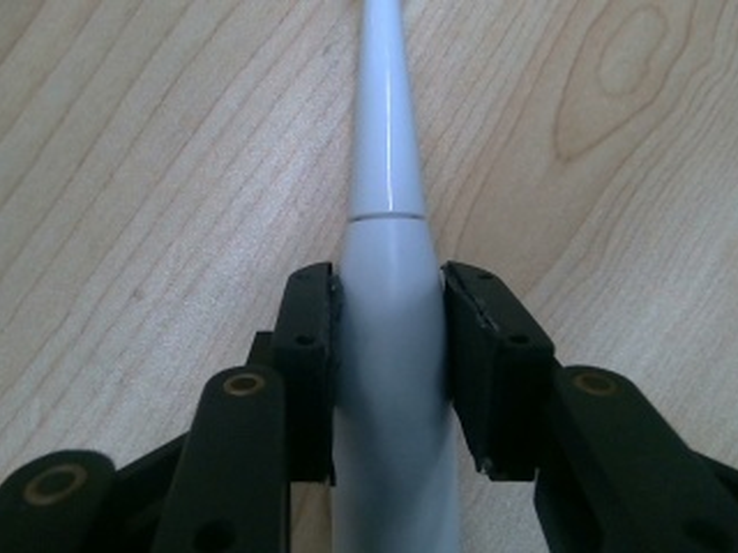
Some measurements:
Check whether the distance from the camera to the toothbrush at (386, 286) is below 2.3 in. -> No.
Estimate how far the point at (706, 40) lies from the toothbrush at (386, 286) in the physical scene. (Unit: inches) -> 4.1
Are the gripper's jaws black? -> Yes, they're black.
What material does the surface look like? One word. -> Wood
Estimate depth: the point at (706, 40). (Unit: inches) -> 4.9
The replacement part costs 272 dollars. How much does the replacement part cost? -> The replacement part costs 272 dollars.
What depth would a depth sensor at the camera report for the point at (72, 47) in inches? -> 4.2
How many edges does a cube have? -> A cube has 12 edges.
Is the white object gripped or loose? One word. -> Gripped
